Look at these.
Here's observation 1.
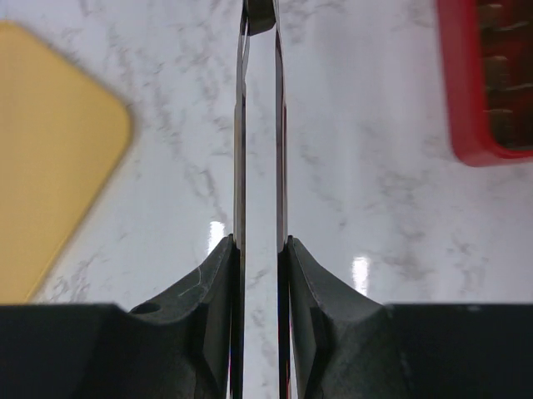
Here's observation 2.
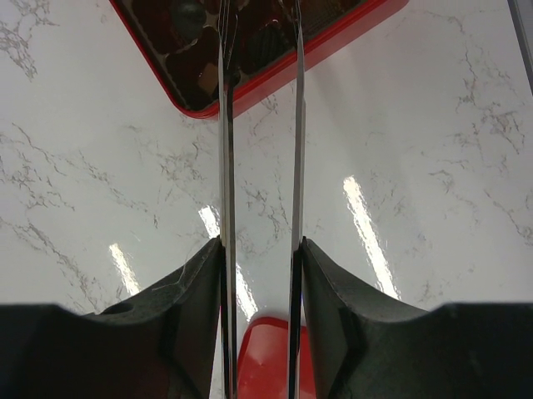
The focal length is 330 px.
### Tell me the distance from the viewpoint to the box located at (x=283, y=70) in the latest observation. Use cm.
20.4cm

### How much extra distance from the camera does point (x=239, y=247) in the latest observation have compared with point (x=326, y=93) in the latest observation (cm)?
3.8cm

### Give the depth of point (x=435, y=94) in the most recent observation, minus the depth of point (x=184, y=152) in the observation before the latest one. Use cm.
-8.0cm

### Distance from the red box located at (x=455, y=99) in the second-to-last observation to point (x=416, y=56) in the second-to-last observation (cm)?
5.6cm

